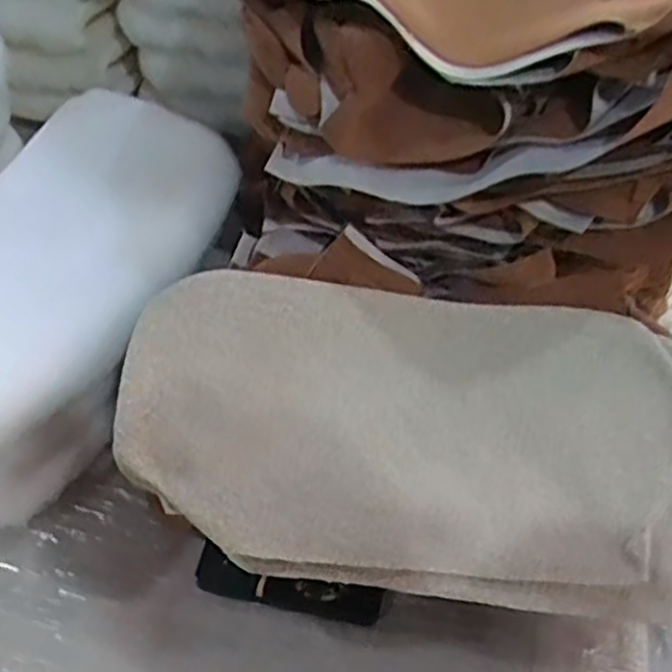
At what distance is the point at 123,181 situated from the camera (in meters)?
0.728

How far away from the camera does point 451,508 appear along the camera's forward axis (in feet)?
1.856

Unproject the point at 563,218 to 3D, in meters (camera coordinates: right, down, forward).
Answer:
(0.199, -0.098, 0.698)

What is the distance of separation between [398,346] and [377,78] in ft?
0.716

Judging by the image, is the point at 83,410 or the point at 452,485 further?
the point at 83,410

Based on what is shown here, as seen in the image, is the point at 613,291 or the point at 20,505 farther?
the point at 613,291

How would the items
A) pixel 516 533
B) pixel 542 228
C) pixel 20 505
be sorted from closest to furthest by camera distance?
pixel 516 533 < pixel 20 505 < pixel 542 228

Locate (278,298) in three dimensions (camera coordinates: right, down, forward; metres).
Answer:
(-0.052, -0.028, 0.658)

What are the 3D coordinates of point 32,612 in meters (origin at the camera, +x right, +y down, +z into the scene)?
(-0.265, 0.240, 0.593)

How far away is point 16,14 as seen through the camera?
0.987 metres

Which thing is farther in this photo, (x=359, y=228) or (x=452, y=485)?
(x=359, y=228)

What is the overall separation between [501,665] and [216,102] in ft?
2.503

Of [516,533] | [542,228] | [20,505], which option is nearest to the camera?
[516,533]

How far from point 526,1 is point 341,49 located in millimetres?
171

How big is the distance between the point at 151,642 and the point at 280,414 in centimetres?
22.5

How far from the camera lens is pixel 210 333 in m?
0.637

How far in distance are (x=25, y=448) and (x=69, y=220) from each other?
0.219 metres

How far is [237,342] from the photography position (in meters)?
0.637

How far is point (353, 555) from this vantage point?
0.546 m

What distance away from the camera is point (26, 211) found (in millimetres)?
688

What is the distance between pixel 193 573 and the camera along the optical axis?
2.077ft

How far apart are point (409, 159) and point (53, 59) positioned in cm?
55.4

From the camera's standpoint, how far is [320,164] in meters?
0.682
